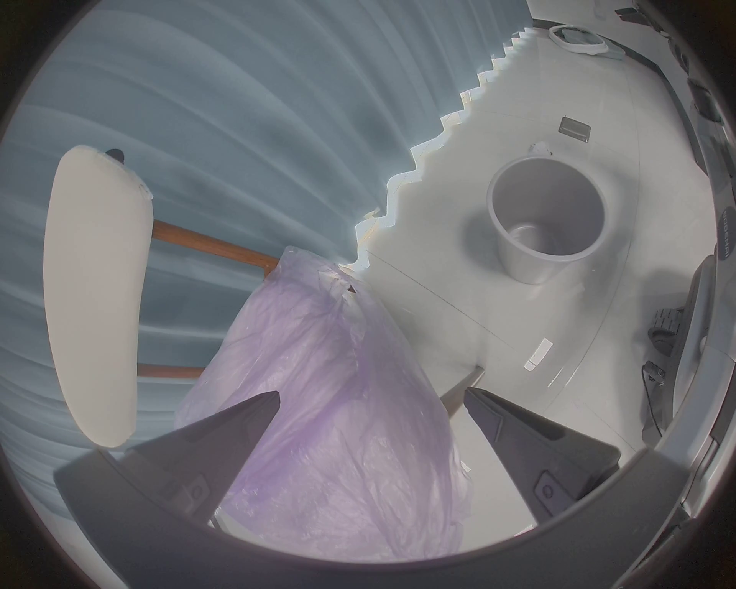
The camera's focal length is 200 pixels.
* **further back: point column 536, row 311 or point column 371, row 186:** point column 371, row 186
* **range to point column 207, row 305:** 45 cm
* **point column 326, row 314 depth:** 19 cm
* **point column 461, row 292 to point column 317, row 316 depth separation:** 34 cm
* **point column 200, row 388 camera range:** 20 cm
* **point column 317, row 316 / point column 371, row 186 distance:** 56 cm
